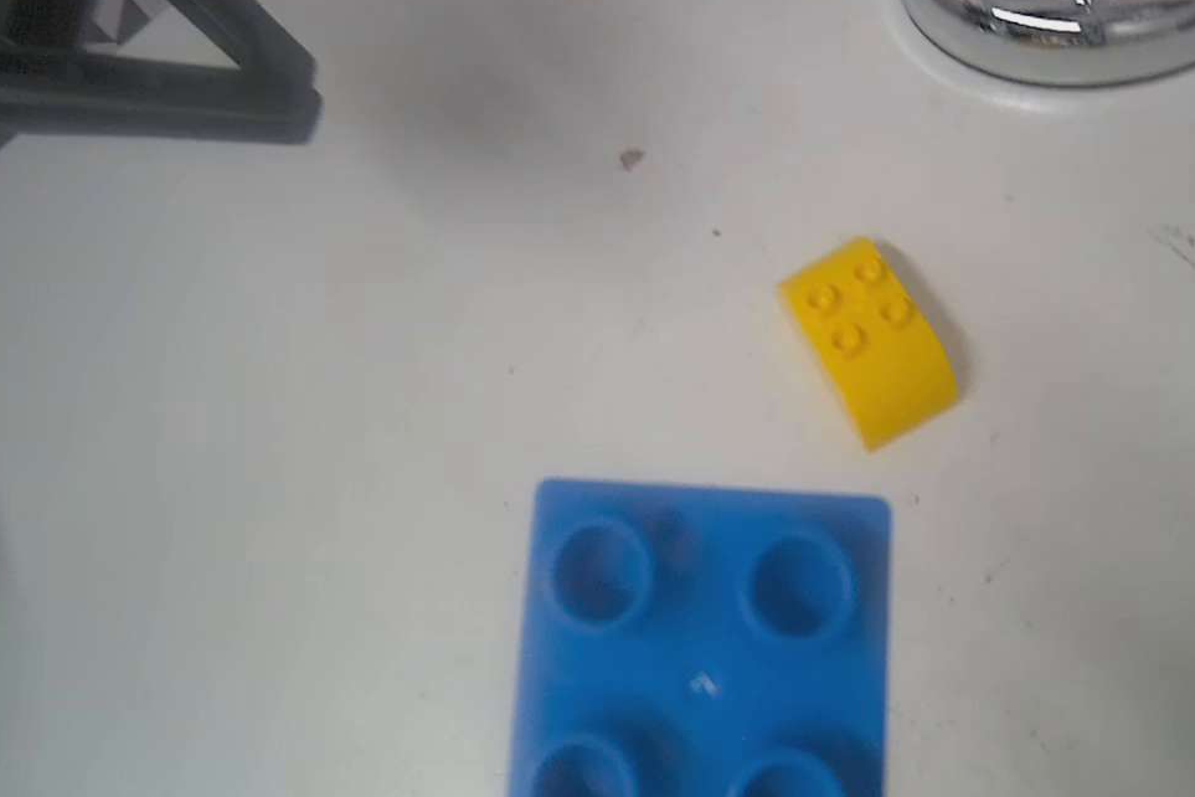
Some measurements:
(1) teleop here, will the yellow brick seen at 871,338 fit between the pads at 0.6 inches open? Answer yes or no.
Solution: No
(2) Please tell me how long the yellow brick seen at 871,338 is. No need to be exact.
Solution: 2 inches
